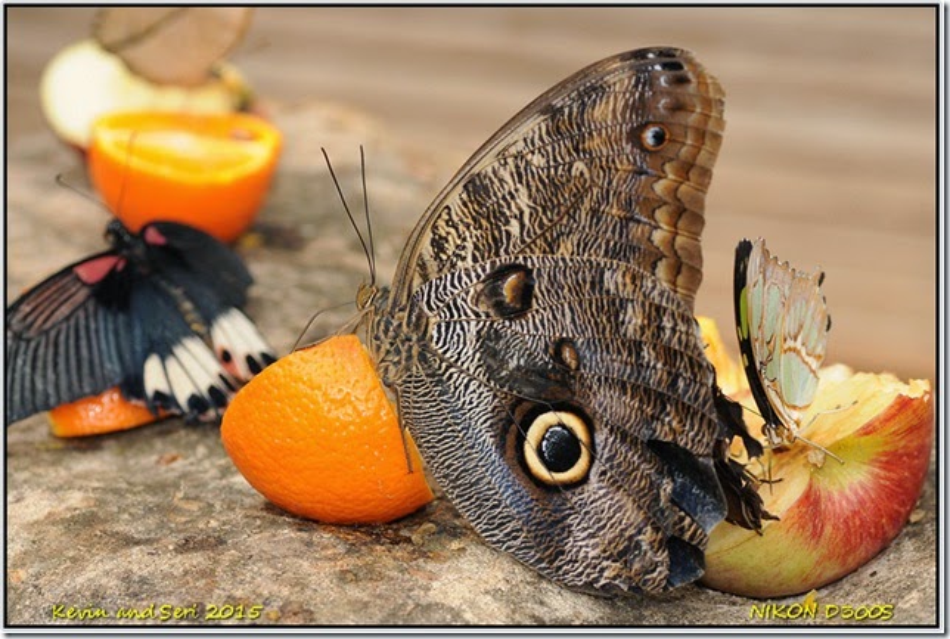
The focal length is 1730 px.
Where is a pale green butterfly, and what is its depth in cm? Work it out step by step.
Pixel: (779, 337)
Edge pixels: (763, 239), (791, 441)
Span in the image = √((791 − 763)² + (441 − 239)²) = 204 px
Physical span ≈ 4.2 cm
Depth = focal length × physical span ÷ span in the image = 1730 × 4.2 ÷ 204 = 35.6 cm
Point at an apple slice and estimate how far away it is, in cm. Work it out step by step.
Pixel: (832, 489)
Edge pixels: (741, 592), (921, 382)
Span in the image = √((921 − 741)² + (592 − 382)²) = 277 px
Physical span ≈ 5.7 cm
Depth = focal length × physical span ÷ span in the image = 1730 × 5.7 ÷ 277 = 35.6 cm
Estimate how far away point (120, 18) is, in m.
0.51
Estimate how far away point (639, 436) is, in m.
0.35
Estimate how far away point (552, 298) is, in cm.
35.2
